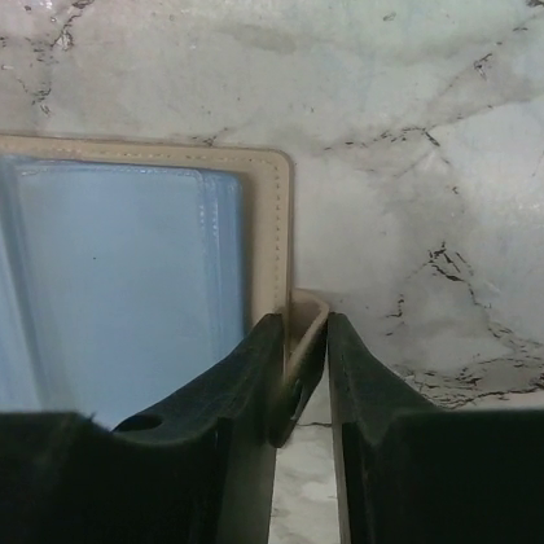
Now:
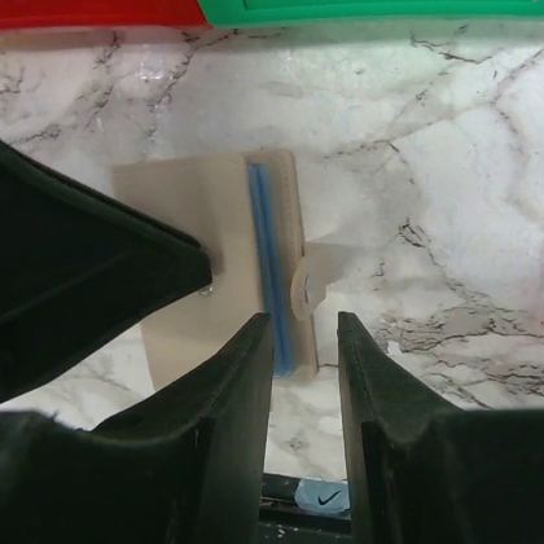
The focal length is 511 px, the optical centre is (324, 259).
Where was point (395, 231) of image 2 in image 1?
[424, 258]
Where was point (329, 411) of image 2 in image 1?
[316, 476]
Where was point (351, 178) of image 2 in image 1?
[364, 181]
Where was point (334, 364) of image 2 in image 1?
[326, 423]
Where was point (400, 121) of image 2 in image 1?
[446, 99]
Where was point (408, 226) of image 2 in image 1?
[443, 252]
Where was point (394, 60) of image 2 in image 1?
[445, 1]
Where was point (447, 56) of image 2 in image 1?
[530, 1]
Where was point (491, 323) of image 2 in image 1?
[542, 378]
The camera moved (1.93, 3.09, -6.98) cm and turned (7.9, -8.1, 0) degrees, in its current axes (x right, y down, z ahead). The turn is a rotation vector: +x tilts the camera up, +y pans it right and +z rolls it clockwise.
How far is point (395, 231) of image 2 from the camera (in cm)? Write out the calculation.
In image 1: (424, 258)
Lens distortion: small
Without the rotation = (424, 258) rotated by (-7.9, 8.1, 0) degrees = (503, 330)
Shift in x = 503 - 395 = 108 px
Pixels from centre = 503 - 324 = 179 px
Depth = (focal length · move right - pixels from centre · move ahead) / shift = (511 · 1.93 - 179 · (-6.98)) / 108 = (986.23 - (-1249.42)) / 108 = 2235.65 / 108 = 20.7 cm
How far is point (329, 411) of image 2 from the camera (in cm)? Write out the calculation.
In image 1: (316, 476)
Lens distortion: small
Without the rotation = (316, 476) rotated by (-7.9, 8.1, 0) degrees = (391, 567)
Shift in y = 567 - 411 = 156 px
Pixels from centre = 567 - 259 = 308 px
Depth = (focal length · move down - pixels from centre · move ahead) / shift = (511 · 3.09 - 308 · (-6.98)) / 156 = (1578.99 - (-2149.84)) / 156 = 3728.83 / 156 = 23.9 cm
